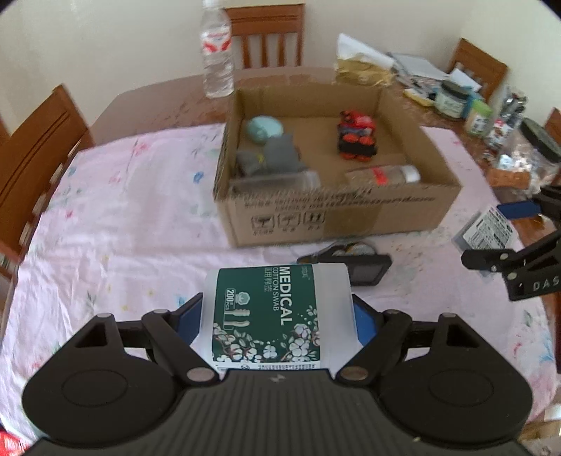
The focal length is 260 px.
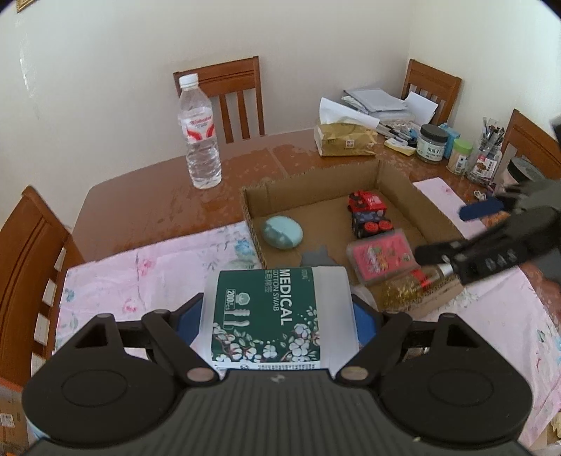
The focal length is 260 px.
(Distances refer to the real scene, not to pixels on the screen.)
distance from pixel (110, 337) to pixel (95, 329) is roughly 0.5 in
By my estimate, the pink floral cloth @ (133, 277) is 13.7 in from the camera.
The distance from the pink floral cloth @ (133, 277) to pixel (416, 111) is 57.3 in.
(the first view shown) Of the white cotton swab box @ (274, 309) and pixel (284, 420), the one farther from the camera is the white cotton swab box @ (274, 309).
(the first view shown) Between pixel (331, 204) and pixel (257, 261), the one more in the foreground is pixel (331, 204).
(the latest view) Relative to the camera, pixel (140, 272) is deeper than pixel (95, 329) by 10.9 in.
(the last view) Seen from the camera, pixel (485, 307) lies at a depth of 10.9 in.
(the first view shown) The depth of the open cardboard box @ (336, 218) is 9.6 in.
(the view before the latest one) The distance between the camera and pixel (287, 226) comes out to 9.8 in.
